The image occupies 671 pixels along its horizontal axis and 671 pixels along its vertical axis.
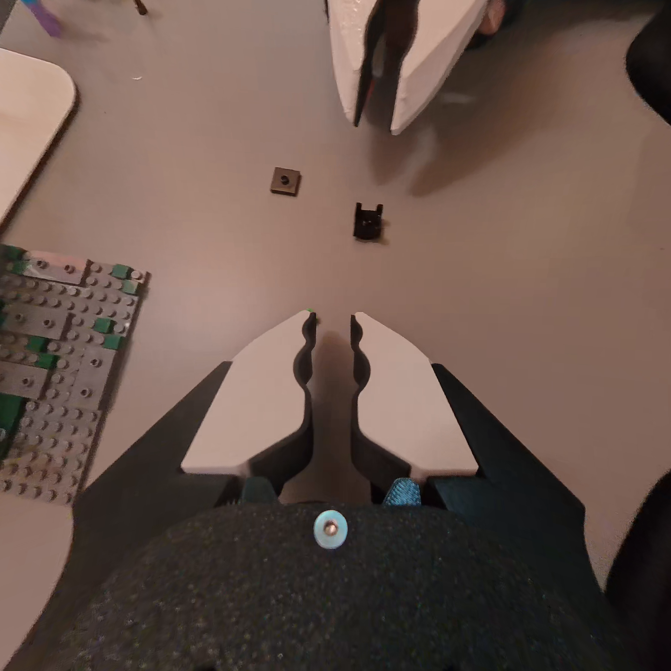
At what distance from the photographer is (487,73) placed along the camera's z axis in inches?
7.63

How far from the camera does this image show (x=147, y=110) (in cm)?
18.8

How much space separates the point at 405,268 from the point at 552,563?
14.4 centimetres

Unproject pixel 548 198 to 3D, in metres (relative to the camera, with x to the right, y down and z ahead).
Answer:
(0.133, -0.086, 0.176)

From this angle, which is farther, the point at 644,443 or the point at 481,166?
the point at 481,166

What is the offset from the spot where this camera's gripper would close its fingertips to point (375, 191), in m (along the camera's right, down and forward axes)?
(0.026, -0.082, 0.034)

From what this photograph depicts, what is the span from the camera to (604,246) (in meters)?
0.17

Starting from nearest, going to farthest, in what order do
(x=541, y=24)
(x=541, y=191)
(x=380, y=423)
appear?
(x=380, y=423)
(x=541, y=191)
(x=541, y=24)

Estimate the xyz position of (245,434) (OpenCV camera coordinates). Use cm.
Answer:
(-2.2, 2.4, 7.0)

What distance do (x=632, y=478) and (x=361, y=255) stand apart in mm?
186

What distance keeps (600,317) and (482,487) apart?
0.17m

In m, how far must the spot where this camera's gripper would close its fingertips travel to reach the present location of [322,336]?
0.02

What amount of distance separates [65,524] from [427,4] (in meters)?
0.29

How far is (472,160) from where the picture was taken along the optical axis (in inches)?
7.15

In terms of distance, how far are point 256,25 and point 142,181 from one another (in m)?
0.14

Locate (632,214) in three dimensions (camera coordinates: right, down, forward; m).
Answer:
(0.183, -0.075, 0.174)

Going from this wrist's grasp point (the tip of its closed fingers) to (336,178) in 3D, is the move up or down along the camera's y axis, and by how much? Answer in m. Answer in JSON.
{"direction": "up", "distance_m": 0.091}

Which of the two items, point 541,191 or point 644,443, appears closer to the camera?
point 644,443

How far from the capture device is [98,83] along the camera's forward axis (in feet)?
0.63

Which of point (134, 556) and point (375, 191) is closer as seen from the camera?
point (134, 556)

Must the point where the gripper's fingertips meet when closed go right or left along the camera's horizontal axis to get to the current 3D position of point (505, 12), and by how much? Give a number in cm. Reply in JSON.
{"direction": "right", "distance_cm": 8.2}

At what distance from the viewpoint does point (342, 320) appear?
6.41 inches

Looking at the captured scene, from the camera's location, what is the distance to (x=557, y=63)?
195 mm

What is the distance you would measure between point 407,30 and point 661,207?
193mm

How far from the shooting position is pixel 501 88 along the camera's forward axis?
191mm

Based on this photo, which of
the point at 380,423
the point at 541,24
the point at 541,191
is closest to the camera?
the point at 380,423

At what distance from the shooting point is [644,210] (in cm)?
17.4
